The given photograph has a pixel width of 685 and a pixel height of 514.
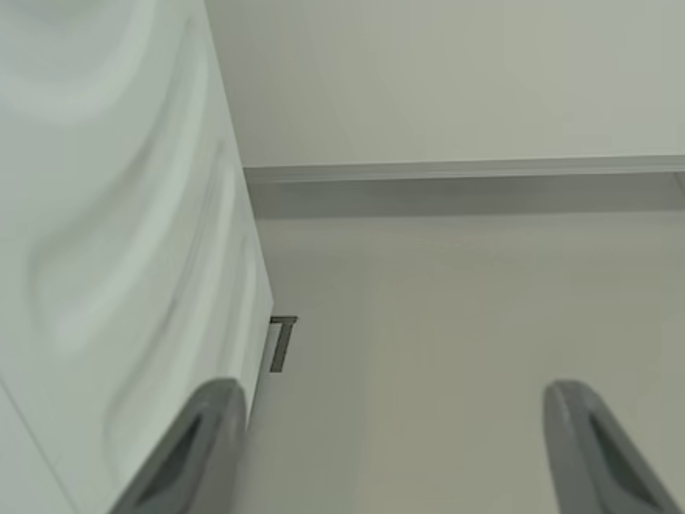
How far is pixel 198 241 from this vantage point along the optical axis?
509 millimetres

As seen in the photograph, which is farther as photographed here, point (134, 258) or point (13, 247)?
point (134, 258)

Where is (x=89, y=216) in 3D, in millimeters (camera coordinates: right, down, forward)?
(-115, -18, 351)

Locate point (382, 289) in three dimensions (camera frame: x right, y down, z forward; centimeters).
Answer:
(4.0, 3.3, 75.9)

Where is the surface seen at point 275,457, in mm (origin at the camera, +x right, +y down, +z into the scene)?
(-53, 159, 594)

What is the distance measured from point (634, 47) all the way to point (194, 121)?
16.91 inches

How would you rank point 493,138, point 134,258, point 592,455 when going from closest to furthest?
point 592,455, point 134,258, point 493,138

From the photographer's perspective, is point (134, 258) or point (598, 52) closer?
point (134, 258)

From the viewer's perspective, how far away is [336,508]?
0.546 m

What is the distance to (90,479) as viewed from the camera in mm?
331

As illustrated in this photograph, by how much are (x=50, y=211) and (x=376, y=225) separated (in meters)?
0.560

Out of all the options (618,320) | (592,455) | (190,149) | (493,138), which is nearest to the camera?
(592,455)

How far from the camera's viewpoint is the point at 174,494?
0.263ft

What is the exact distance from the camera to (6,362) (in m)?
0.276

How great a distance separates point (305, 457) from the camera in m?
0.591

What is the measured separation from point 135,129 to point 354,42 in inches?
14.57

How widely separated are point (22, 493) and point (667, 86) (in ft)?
2.209

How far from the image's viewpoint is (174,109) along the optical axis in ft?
1.581

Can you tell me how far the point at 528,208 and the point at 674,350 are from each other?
25.9 cm

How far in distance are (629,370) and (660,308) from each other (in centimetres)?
9.3

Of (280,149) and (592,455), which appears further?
(280,149)

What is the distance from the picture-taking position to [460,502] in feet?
1.770

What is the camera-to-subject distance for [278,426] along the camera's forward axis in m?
0.623
